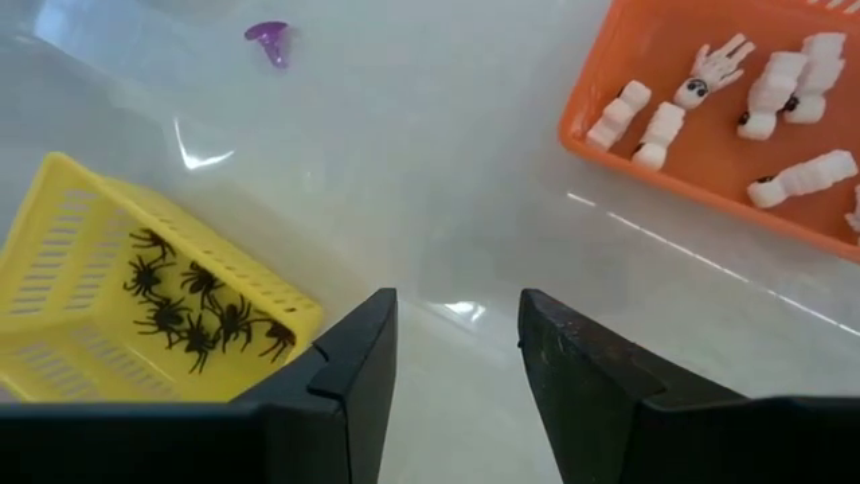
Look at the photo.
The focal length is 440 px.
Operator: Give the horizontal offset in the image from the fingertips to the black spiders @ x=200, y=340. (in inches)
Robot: It's 5.5 in left.
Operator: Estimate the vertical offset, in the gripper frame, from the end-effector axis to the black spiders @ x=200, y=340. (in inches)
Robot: The gripper should go 3.3 in down.
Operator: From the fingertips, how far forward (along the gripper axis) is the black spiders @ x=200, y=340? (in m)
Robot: Estimated 0.114 m.
